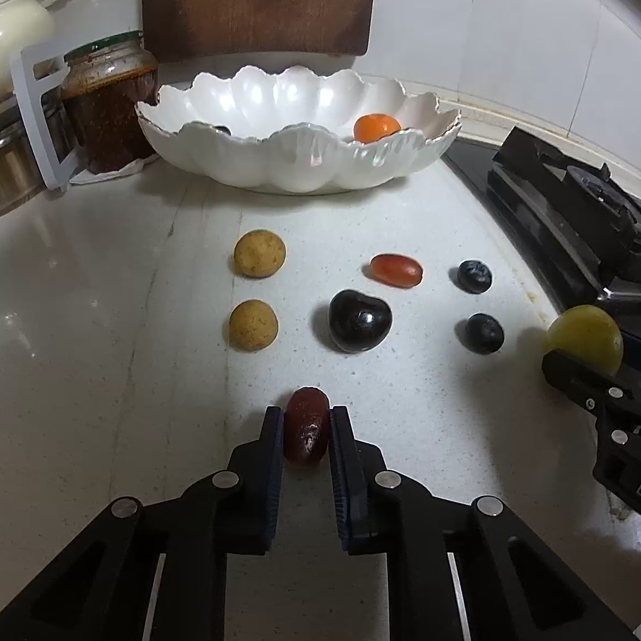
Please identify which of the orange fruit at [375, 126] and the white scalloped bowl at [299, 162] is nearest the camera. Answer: white scalloped bowl
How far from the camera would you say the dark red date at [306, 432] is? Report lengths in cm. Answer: 11.5
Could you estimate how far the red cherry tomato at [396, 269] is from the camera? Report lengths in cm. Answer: 17.6
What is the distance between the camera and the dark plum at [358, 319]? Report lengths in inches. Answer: 5.6
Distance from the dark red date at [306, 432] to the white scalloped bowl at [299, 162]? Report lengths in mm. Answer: 147
